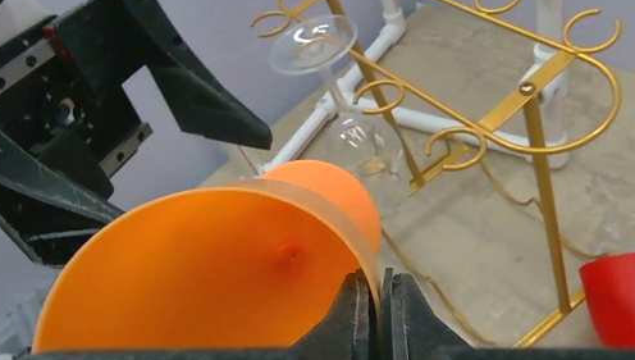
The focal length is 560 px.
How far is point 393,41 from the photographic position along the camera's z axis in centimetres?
94.0

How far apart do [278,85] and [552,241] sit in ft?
1.994

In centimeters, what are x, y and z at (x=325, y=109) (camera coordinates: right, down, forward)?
(1.5, -10.9, 86.4)

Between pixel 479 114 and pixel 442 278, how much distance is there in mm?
264

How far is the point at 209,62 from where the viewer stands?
0.847 m

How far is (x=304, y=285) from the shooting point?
0.589 feet

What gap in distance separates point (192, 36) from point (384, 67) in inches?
12.12

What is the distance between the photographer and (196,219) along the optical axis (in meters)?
0.165

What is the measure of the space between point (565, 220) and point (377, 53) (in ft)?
1.453

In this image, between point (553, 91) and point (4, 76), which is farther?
point (553, 91)

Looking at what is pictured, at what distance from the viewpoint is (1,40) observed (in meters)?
0.304

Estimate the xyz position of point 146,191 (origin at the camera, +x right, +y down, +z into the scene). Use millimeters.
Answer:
(-255, 16, 886)

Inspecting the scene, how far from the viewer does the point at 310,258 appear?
0.177 metres

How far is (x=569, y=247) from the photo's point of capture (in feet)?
1.926

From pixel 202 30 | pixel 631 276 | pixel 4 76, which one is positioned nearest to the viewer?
pixel 4 76

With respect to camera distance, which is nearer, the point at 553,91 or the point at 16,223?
the point at 16,223

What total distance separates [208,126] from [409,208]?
1.321 feet

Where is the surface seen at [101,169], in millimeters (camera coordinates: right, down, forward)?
(-125, -6, 346)

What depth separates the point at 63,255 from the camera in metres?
0.316

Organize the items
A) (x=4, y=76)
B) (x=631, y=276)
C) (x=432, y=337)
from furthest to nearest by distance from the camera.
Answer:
(x=631, y=276) → (x=4, y=76) → (x=432, y=337)

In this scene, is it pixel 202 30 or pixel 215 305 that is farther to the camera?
pixel 202 30

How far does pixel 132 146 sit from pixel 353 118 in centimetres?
17.9

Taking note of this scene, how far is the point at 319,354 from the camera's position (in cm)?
8.1
